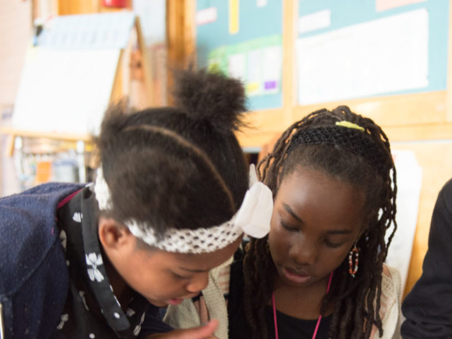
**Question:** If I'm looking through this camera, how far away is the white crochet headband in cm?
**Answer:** 101.3 centimeters

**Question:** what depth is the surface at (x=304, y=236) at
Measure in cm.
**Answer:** 131.4 centimeters

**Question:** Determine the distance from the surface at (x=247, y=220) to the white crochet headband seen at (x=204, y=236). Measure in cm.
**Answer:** 5.2 centimeters

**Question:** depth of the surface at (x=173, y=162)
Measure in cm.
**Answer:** 96.9 centimeters

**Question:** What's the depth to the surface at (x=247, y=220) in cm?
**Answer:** 104.0 centimeters

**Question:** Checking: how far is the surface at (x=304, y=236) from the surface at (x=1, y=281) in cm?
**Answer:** 46.3 centimeters

